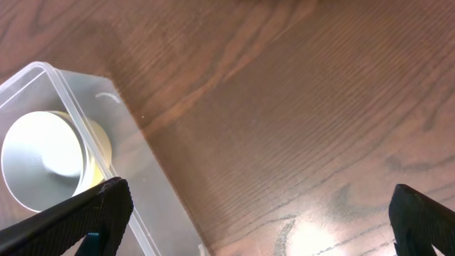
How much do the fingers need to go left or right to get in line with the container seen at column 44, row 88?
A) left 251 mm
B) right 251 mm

A)

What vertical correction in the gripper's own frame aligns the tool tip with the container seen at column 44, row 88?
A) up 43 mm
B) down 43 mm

B)

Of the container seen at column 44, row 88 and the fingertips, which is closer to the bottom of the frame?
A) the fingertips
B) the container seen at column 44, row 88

A)

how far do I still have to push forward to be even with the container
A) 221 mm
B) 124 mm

A)

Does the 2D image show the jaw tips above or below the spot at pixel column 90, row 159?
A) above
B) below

B)

